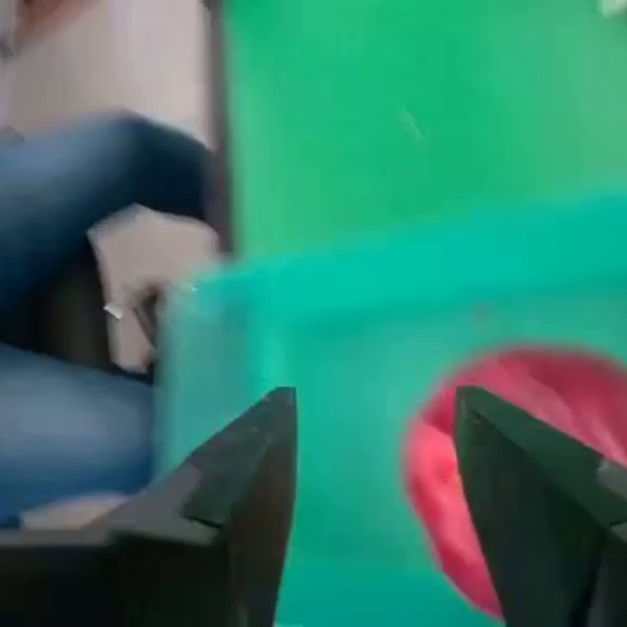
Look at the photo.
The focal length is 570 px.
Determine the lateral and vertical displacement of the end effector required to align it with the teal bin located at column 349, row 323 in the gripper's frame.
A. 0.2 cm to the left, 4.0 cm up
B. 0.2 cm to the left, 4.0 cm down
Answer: B
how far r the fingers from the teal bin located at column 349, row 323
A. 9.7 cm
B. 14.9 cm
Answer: B
